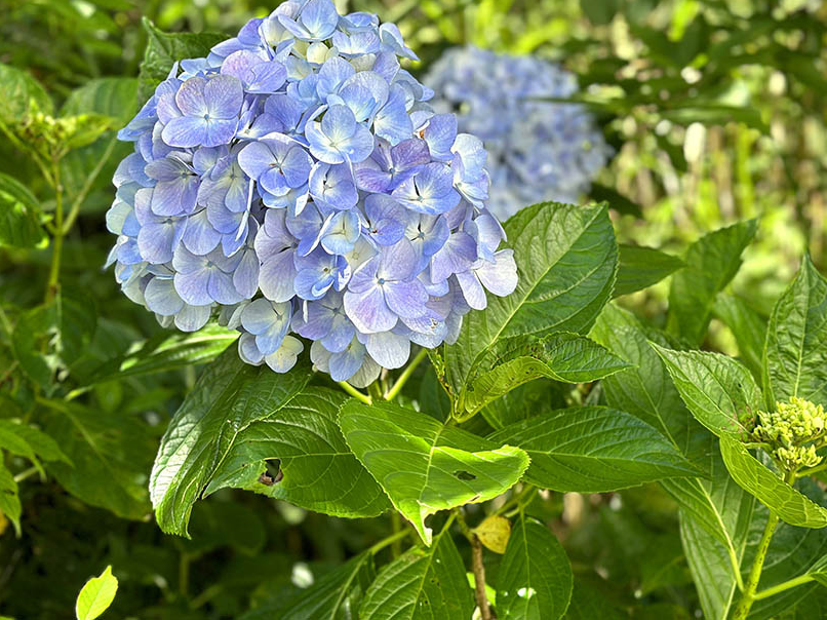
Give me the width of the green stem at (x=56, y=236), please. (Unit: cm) ~0.5 centimetres
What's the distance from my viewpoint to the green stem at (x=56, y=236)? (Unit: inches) ~32.0 inches
